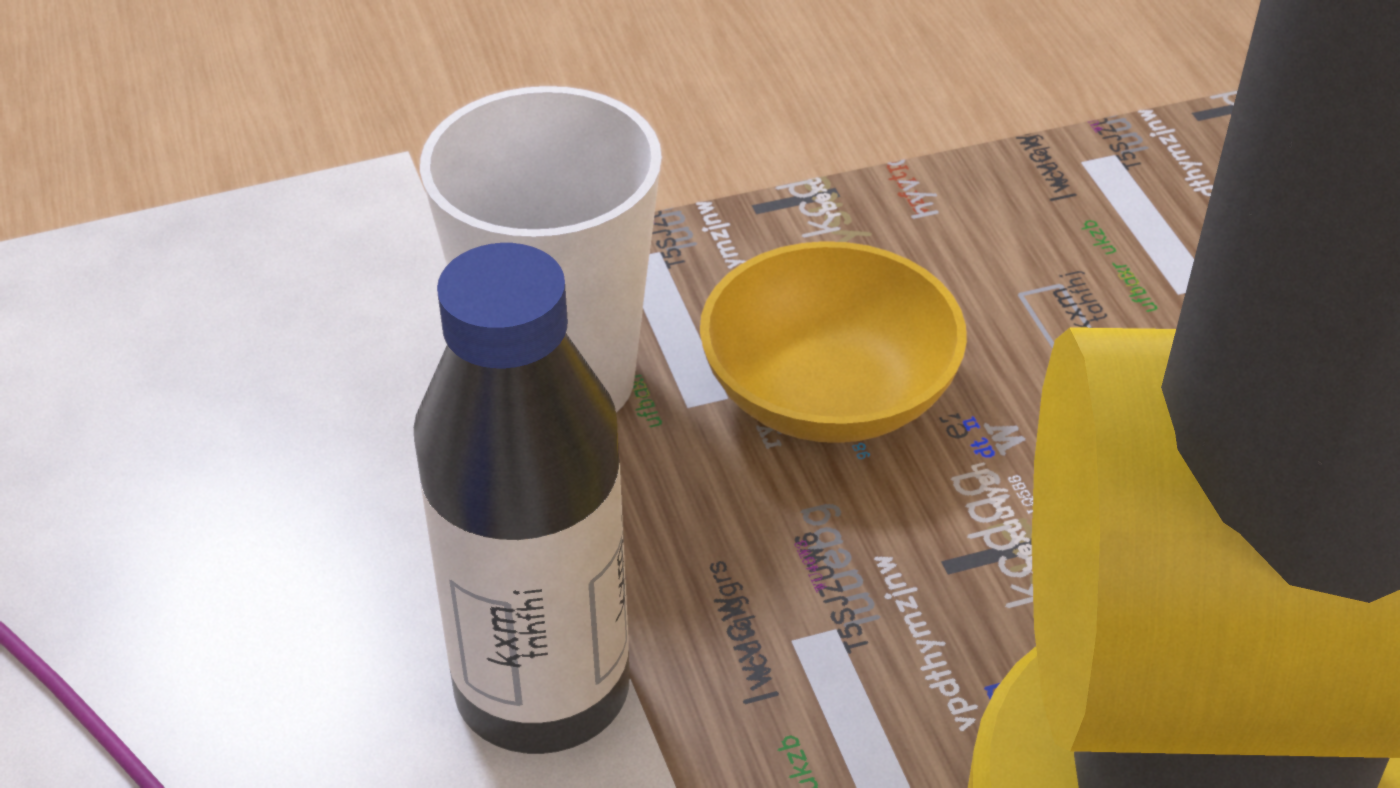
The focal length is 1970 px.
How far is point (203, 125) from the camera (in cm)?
182.2
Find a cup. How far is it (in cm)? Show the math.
Location: (557, 184)
Opposite edges: (437, 230), (648, 256)
Span in the image = √((648 - 437)² + (256 - 230)²) = 213 px
Actual span ≈ 6.4 cm
Distance from the camera = focal length × actual span / span in the image = 1970 × 6.4 / 213 = 59.2 cm
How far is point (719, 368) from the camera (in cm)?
62.6
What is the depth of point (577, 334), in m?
0.605
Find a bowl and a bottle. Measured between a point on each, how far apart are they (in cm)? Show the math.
Bowl: pixel (832, 340), depth ≈ 66.9 cm
Bottle: pixel (523, 508), depth ≈ 48.1 cm
Difference across the image ≈ 9.9 cm
Depth difference = 66.9 - 48.1 = 18.8 cm
Distance = √(difference across the image² + depth difference²) = √(9.9² + 18.8²) = 21.2 cm
